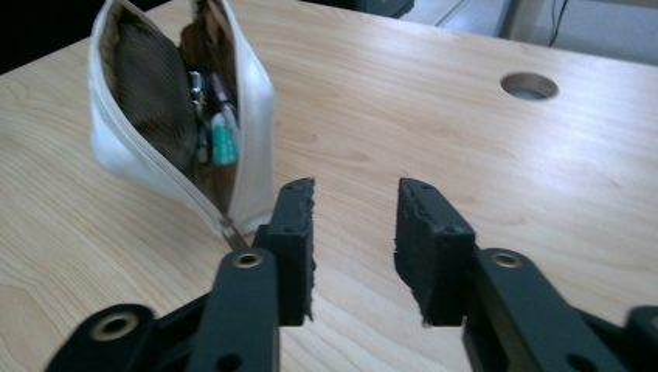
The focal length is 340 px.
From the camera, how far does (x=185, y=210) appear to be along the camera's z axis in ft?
0.817

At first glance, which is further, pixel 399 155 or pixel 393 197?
pixel 399 155

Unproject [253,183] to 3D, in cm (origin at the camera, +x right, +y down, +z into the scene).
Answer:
(-4.3, -0.1, 19.6)

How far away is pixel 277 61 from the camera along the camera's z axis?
1.274 feet

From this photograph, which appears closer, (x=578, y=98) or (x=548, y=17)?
(x=578, y=98)

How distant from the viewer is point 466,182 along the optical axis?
0.245 metres

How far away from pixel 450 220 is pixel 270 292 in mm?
44

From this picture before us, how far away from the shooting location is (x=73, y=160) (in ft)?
0.974

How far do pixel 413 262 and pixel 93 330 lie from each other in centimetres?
6.9

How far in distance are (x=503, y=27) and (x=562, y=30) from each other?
402mm

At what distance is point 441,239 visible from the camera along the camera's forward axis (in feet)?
0.243

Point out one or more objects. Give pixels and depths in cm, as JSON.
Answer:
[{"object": "pouch", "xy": [157, 109], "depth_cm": 20.6}]

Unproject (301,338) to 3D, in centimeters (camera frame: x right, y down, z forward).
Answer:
(-1.4, 8.3, 18.2)

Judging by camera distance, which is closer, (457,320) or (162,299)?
(457,320)

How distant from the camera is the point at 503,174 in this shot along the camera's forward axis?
0.247 metres

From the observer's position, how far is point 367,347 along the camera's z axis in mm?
176

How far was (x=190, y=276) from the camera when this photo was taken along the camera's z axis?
212 mm

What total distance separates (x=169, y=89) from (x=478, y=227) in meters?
0.232
